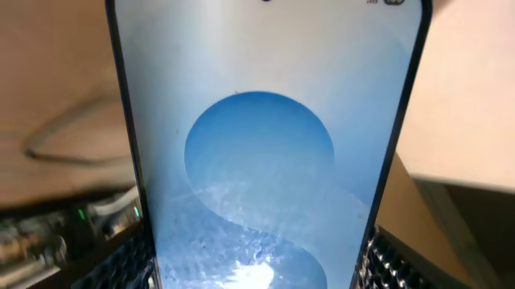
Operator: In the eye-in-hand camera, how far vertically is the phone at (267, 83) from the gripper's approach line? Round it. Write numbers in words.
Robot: Up: two inches
